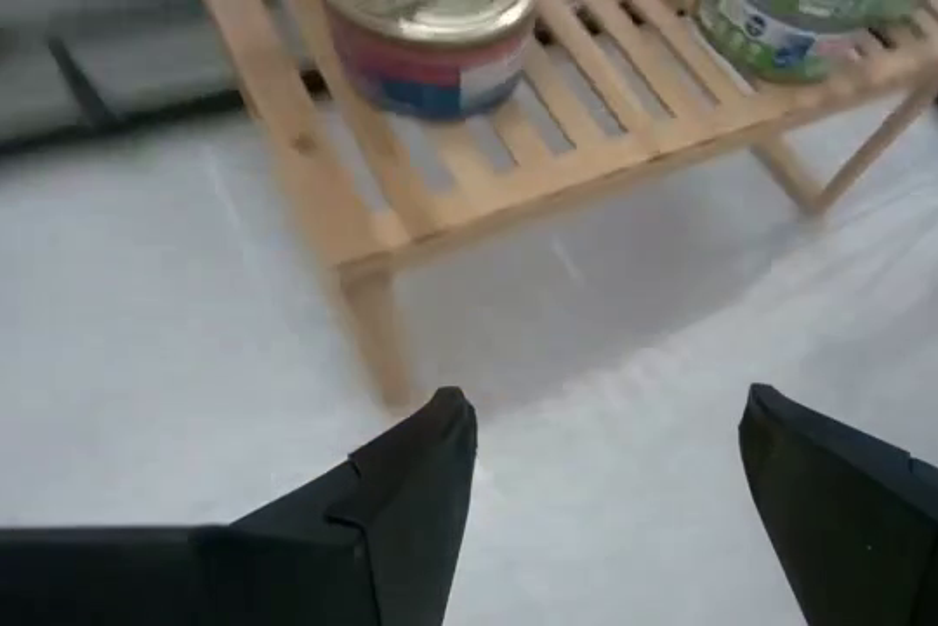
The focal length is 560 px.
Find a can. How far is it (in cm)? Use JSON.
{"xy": [431, 54], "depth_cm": 20.4}
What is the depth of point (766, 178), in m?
0.480
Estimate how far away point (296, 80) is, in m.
0.226
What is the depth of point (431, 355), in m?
0.362
